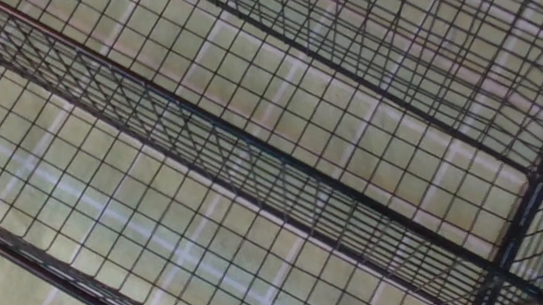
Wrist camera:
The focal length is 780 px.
The estimated depth of the point at <537, 17> from the camera is 17 inches.
In camera coordinates, the point at <394, 182> has a depth of 16 inches.
The image puts the point at <387, 111> at a depth of 16 inches.
